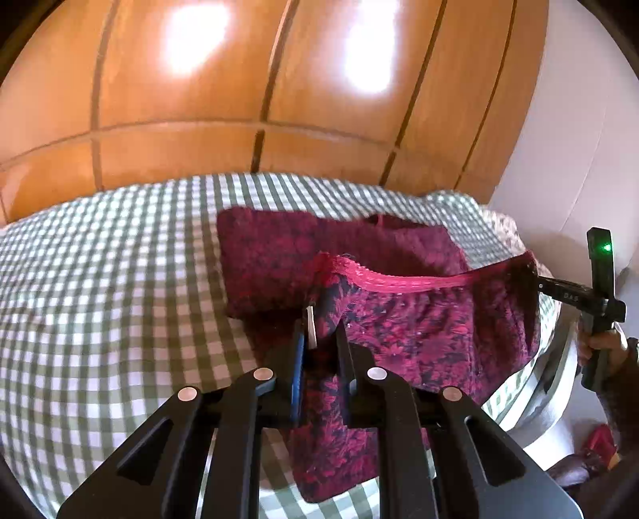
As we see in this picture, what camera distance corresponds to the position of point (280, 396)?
2.75 inches

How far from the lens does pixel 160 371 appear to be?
0.629 ft

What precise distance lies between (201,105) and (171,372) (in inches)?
17.71

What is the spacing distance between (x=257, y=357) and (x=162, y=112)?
453 millimetres

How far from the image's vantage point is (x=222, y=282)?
11.68 inches

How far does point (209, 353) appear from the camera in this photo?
8.86 inches

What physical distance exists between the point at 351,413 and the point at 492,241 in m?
0.860

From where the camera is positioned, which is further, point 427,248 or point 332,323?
point 427,248

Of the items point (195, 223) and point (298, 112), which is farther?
point (298, 112)

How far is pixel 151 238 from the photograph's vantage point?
31.6 centimetres

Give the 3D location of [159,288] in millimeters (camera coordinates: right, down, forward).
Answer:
(-196, 33, 262)

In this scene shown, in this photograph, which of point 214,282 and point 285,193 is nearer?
point 214,282

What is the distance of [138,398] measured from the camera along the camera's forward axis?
6.37 inches

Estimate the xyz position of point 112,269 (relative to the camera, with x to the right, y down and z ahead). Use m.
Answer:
(-0.282, 0.010, 0.254)

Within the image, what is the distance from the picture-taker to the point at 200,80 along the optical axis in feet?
1.070

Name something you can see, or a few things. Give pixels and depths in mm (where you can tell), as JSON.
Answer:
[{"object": "dark red patterned garment", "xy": [419, 319]}, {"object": "orange wooden panelled wardrobe", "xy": [280, 80], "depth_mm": 397}, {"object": "white wall", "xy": [579, 160]}, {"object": "green checked bed", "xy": [120, 280], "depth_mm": 249}]

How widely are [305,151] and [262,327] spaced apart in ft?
1.467

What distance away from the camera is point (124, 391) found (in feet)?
0.525
